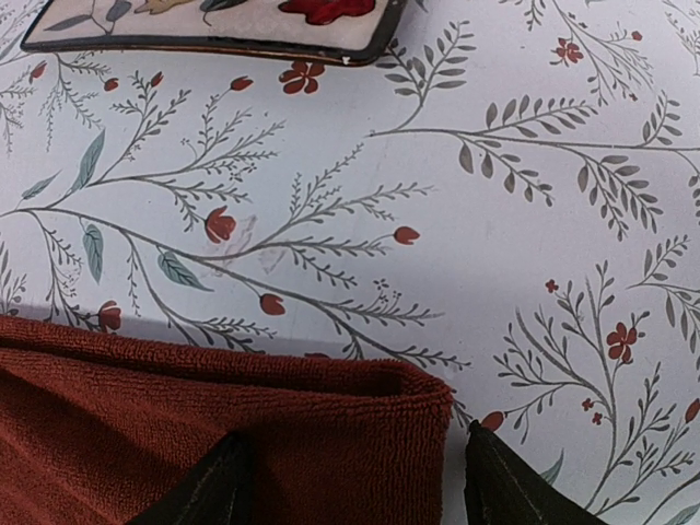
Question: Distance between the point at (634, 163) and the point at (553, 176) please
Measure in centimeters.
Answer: Roughly 3.9 cm

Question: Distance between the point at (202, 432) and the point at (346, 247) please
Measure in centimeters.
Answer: Roughly 6.7 cm

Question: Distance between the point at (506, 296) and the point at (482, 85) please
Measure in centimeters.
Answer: Roughly 7.4 cm

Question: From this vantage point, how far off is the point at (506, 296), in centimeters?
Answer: Roughly 10.3 cm

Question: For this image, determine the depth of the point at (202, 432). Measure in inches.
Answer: Roughly 3.5 in

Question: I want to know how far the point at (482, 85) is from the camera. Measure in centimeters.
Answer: Roughly 11.6 cm

